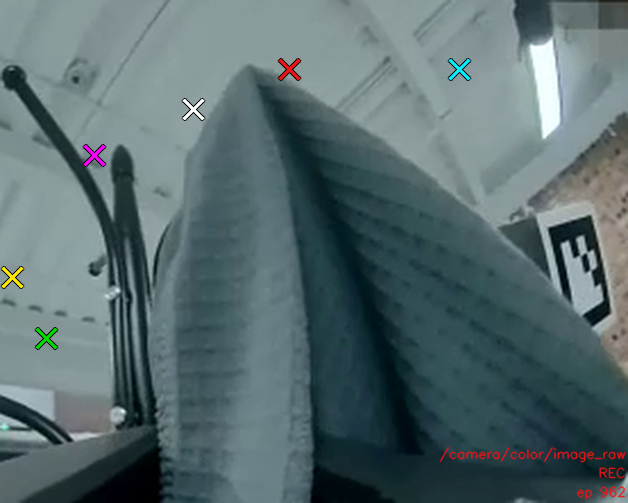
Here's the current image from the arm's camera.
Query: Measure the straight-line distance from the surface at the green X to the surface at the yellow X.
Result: about 70 cm
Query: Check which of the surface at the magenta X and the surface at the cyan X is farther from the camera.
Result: the surface at the cyan X
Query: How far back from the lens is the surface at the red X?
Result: about 158 cm
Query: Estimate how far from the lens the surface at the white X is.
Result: about 151 cm
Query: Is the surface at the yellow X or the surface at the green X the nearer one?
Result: the surface at the yellow X
